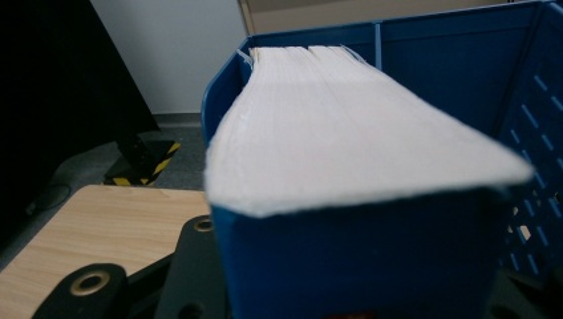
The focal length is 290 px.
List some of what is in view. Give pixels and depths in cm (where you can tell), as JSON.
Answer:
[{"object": "box wall", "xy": [453, 55], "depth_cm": 17.3}, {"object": "thick blue-covered book", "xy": [345, 152]}]

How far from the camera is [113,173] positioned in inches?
61.98

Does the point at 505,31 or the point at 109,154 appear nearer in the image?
the point at 505,31

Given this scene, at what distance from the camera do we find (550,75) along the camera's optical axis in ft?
0.462

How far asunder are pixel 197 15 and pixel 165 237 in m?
1.190

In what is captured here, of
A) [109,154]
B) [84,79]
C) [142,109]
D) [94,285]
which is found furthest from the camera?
[109,154]

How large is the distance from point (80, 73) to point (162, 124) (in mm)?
604

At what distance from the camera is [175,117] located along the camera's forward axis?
176.1 cm

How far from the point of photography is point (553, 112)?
5.45 inches

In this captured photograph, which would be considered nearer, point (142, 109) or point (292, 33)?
point (292, 33)

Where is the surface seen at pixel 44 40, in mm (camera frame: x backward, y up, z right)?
(-1233, 511, -1017)

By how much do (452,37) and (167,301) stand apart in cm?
19.1

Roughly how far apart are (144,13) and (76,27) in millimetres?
290

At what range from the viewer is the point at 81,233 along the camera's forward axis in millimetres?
473

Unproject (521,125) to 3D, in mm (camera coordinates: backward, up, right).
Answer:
(-166, 19, 139)

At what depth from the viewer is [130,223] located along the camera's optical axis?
46.6 centimetres

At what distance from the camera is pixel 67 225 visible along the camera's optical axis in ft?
1.621

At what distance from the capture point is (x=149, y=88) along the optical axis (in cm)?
163.8
